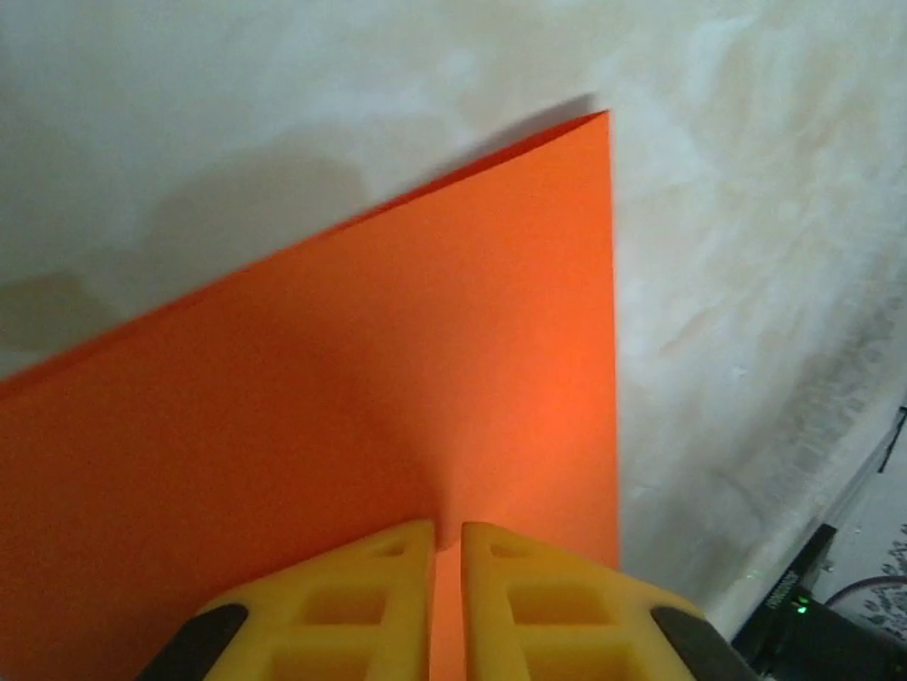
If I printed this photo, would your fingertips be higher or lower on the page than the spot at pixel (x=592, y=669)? In the photo, the fingertips appear higher than the spot at pixel (x=592, y=669).
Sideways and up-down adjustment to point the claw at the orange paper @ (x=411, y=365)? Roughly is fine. To face the orange paper @ (x=411, y=365) head-on, the hand should translate 5 mm to the left and 35 mm up.
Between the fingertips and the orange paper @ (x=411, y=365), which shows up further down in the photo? The fingertips are further down in the photo.
